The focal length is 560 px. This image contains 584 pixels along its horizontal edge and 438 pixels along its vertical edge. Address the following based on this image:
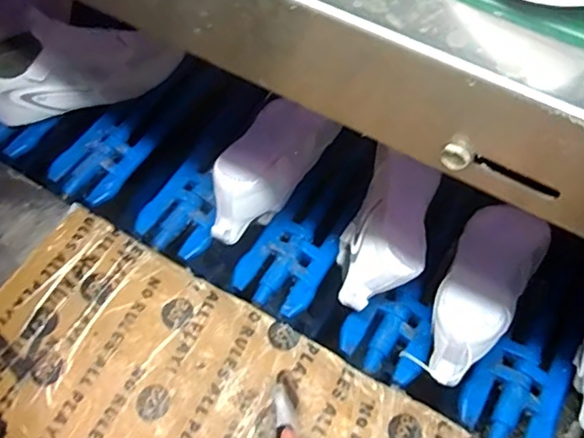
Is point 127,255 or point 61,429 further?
point 127,255

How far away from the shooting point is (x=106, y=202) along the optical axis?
0.70 m

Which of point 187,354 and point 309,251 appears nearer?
point 187,354

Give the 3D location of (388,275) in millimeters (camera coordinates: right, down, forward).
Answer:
(97, 58, 571)

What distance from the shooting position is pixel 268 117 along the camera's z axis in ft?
2.22

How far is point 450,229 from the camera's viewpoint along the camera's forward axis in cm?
70.5

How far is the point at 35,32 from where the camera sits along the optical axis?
0.67m

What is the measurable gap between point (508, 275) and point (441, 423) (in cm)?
16.6

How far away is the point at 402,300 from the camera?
0.64 m

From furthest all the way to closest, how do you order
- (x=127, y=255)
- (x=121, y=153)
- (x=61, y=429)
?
(x=121, y=153)
(x=127, y=255)
(x=61, y=429)

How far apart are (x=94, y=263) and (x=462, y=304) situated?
391 mm

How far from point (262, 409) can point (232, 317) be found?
3.88 inches

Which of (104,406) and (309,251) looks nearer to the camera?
(104,406)

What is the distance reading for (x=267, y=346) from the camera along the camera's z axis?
57.2 cm

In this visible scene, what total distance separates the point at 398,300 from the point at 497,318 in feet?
0.41

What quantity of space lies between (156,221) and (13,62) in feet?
0.88

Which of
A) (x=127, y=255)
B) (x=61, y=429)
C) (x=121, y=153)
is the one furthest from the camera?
(x=121, y=153)

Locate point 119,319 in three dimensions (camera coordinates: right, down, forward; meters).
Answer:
(-0.181, 0.105, 0.580)

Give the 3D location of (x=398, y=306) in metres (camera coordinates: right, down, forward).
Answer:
(0.120, 0.098, 0.632)

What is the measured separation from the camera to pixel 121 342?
0.57 m

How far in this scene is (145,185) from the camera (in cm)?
70.9

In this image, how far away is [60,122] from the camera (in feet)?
2.44

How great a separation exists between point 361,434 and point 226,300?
190 millimetres
